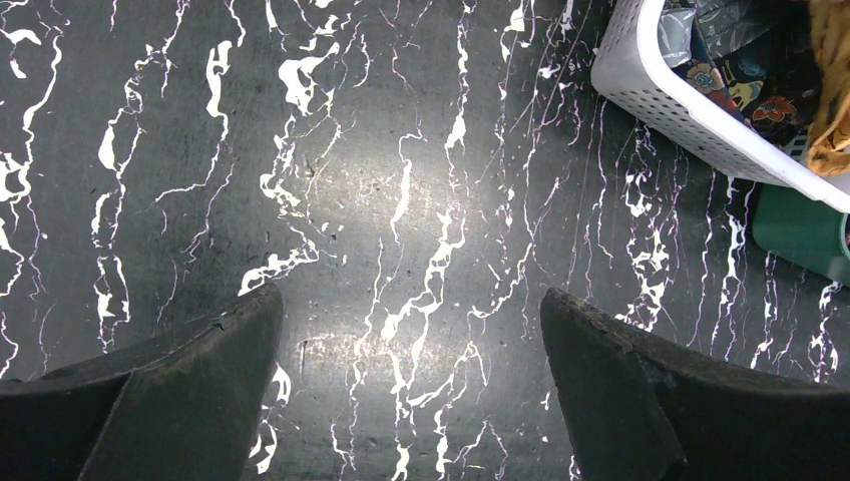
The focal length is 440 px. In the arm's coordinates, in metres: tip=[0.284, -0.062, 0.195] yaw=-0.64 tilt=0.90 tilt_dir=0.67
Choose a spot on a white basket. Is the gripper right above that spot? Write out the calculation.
White basket: pixel (632, 77)
Going straight down, the gripper lands at: (338, 263)
Offset right in the image ~ 0.198 m
Offset up in the image ~ 0.134 m
Image right, in the arm's axes = (cos(yaw), sin(yaw)) = (cos(-0.64), sin(-0.64)) = (0.802, -0.597)
Image up, in the arm's axes = (-sin(yaw), cos(yaw)) = (0.597, 0.802)
Move = offset right * image right + offset up * image up = 0.198 * (0.802, -0.597) + 0.134 * (0.597, 0.802) = (0.239, -0.011) m
Target = tip + move = (0.284, -0.062) + (0.239, -0.011) = (0.523, -0.073) m
Distance to move = sqrt(0.239**2 + (-0.011)**2) = 0.239 m
Lined up (within 0.02 m)? 0.239 >= 0.02, so no
